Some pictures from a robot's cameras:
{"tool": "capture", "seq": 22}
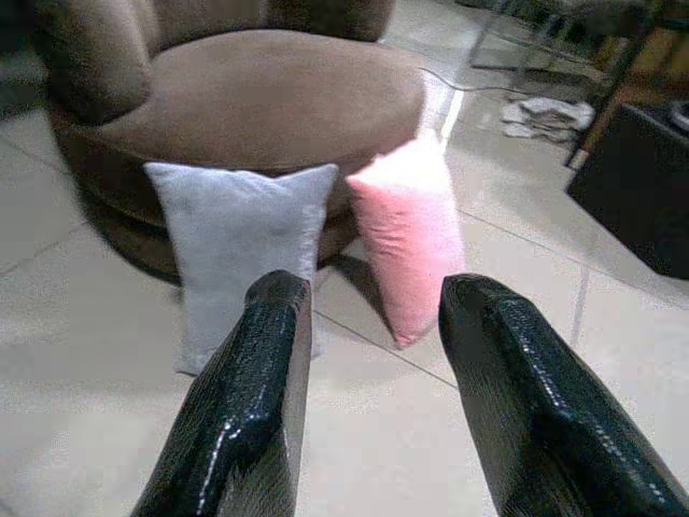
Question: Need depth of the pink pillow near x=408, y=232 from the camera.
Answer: 83.3 cm

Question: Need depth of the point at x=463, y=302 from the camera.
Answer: 8.6 cm

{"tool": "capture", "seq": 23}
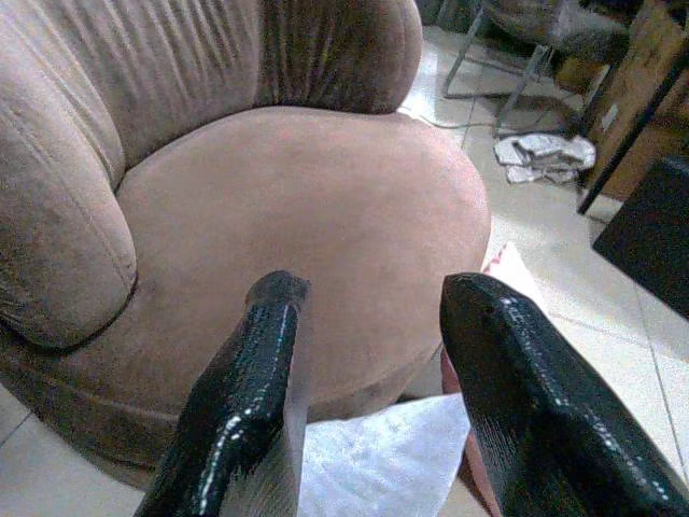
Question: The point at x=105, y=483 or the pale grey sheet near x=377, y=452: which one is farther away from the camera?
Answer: the point at x=105, y=483

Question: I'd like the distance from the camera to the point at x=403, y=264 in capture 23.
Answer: 53.7 cm

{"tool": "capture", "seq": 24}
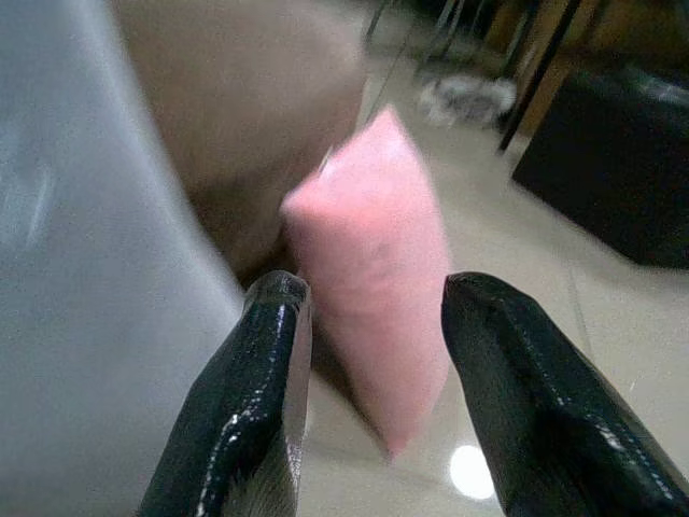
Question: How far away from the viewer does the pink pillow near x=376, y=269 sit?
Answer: 46.0 cm

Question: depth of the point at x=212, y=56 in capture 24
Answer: 38.8 cm

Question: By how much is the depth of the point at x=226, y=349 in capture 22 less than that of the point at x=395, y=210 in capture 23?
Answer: 53.2 cm

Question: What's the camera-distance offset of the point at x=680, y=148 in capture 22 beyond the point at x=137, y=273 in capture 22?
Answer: 15.1 cm

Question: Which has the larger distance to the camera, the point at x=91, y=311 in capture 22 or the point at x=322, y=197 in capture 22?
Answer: the point at x=91, y=311 in capture 22

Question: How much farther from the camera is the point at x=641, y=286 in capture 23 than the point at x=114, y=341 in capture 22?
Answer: 39.4 cm

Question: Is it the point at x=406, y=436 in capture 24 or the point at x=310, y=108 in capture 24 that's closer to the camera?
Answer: the point at x=310, y=108 in capture 24

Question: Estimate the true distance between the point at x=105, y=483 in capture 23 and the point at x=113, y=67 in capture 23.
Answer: 60.5 cm

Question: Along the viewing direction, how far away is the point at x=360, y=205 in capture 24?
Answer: 43.7 cm

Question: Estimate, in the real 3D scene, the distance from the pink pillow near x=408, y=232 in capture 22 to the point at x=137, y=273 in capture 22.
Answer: 59.7 cm

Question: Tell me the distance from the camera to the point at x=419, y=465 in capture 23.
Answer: 39.0 cm

